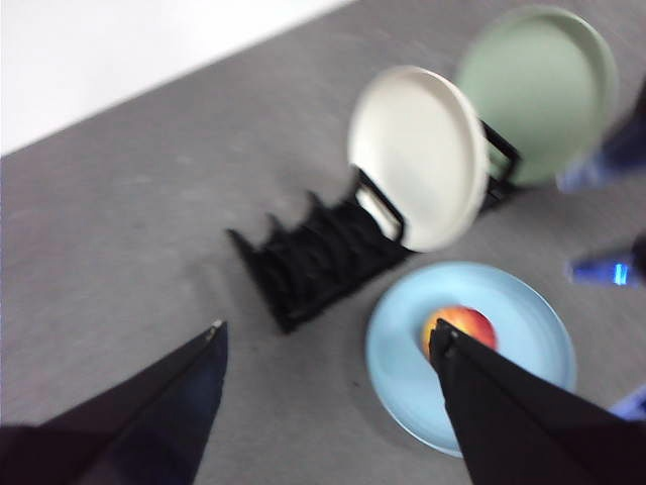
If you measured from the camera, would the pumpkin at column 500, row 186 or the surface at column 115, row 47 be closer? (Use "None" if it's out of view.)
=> None
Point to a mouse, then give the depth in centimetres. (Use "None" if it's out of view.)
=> None
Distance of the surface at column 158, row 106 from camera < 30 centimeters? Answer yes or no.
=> No.
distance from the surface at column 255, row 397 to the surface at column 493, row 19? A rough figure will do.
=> Approx. 70 centimeters.
